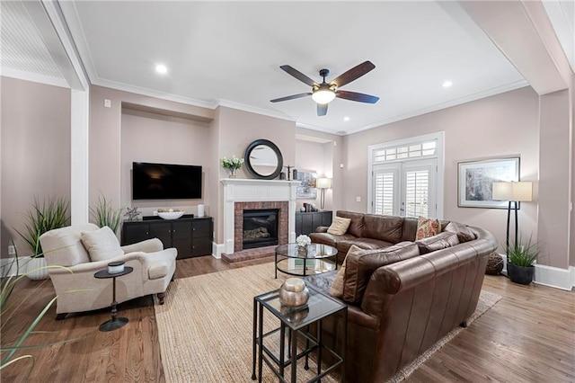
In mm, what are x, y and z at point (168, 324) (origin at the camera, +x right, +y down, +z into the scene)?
(-1173, 1305, 2557)

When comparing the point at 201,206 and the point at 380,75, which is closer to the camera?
the point at 380,75

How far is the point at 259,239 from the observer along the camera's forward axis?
5.46 metres

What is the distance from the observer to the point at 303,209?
22.2 ft

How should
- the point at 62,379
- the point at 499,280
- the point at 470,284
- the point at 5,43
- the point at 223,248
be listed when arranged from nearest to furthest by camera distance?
1. the point at 62,379
2. the point at 470,284
3. the point at 5,43
4. the point at 499,280
5. the point at 223,248

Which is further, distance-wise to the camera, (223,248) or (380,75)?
(223,248)

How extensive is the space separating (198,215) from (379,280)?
14.0 ft

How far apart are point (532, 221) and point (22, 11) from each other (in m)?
6.68

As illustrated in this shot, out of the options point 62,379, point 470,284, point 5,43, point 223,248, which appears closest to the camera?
point 62,379

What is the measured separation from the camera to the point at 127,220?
14.4 feet

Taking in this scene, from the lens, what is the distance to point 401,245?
2158 mm

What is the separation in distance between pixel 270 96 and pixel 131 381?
4.25 m

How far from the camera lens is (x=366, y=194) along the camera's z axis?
6516mm

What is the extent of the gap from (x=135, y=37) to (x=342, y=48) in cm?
242

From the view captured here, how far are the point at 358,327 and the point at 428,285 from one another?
613 millimetres

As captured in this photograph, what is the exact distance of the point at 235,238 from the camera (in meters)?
4.99

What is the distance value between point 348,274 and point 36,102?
4957 mm

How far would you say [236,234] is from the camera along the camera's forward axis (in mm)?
5004

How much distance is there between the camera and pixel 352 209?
6926 millimetres

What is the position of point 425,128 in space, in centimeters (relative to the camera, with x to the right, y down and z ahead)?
(282, -129, 530)

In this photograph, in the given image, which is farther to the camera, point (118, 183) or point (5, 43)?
point (118, 183)

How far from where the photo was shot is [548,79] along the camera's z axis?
10.5 ft

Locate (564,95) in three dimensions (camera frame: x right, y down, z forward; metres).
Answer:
(3.68, -1.27, 3.45)
